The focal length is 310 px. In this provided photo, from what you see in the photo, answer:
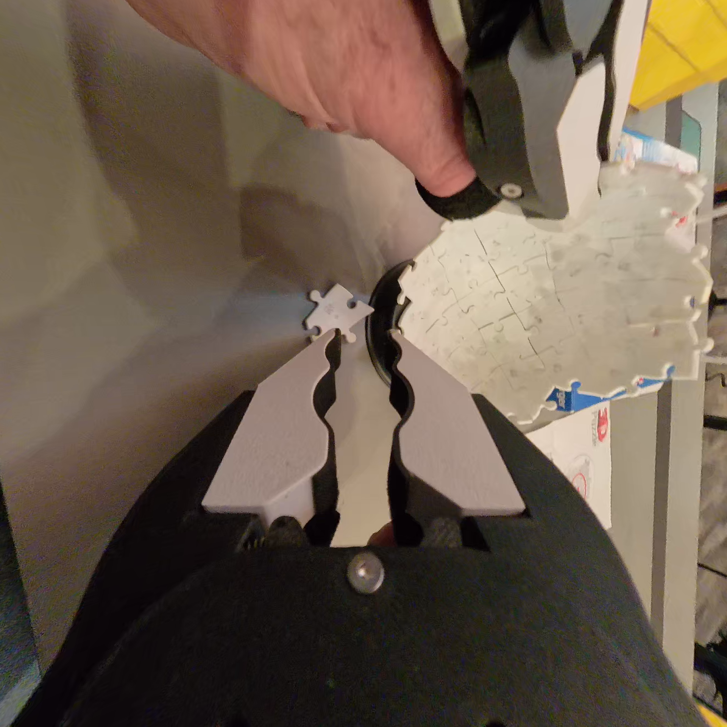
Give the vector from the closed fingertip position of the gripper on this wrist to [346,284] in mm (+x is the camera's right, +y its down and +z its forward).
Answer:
(-10, -29, 18)

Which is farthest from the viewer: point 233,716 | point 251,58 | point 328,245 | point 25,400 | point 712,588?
point 712,588

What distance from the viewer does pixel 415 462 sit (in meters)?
0.073

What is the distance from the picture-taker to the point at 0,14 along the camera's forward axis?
102 millimetres

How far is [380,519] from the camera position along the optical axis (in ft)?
0.621

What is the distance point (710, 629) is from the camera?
9.693ft

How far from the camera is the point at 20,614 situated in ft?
0.391

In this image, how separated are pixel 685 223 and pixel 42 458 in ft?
1.458

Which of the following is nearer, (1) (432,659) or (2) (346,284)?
(1) (432,659)

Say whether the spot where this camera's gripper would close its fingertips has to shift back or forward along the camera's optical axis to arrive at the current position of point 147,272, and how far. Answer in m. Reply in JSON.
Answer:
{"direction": "back", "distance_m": 0.027}

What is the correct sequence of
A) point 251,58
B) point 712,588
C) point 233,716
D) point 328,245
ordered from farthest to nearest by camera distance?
point 712,588
point 328,245
point 251,58
point 233,716

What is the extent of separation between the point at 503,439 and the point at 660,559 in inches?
22.42

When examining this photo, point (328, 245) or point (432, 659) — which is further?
point (328, 245)

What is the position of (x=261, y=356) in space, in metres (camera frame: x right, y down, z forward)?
(-0.050, -0.003, 0.150)

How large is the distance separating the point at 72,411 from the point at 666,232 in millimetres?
246

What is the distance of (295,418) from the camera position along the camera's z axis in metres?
0.084

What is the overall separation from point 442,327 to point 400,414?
9.5 centimetres

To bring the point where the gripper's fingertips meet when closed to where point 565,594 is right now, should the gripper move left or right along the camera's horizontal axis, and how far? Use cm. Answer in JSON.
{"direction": "right", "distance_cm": 3.3}

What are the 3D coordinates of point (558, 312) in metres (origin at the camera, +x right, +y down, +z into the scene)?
(0.113, -0.030, 0.177)

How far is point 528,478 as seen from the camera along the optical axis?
69 mm

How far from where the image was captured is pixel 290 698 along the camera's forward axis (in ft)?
0.124

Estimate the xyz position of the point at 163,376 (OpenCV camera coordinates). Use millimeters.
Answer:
(-85, 5, 130)

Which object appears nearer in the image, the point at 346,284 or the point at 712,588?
the point at 346,284

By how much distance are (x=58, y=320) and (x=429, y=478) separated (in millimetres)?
142

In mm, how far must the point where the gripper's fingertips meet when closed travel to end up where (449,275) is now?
63

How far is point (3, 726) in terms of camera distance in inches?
4.70

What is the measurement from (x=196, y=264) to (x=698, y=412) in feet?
2.263
